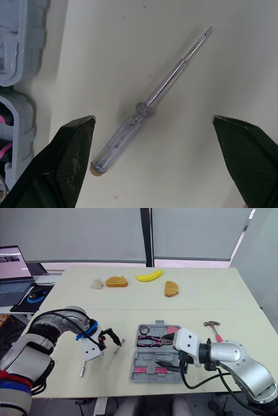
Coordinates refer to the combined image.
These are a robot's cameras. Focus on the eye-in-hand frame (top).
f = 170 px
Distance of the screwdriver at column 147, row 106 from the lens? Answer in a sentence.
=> The screwdriver at column 147, row 106 sits about 12.2 cm away.
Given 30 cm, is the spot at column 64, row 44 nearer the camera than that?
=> Yes.
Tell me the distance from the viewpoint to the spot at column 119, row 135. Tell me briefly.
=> Close to 13.1 cm.
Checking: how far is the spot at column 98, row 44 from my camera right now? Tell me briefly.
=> About 11.6 cm from the camera.
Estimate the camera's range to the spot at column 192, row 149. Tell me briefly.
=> Looks like 11.8 cm.
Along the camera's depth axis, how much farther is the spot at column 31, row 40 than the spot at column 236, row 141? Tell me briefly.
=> 2.7 cm more distance.
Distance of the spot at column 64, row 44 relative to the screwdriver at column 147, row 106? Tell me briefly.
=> Best guess: 7.2 cm.
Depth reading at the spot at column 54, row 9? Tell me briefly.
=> Maybe 10.8 cm.
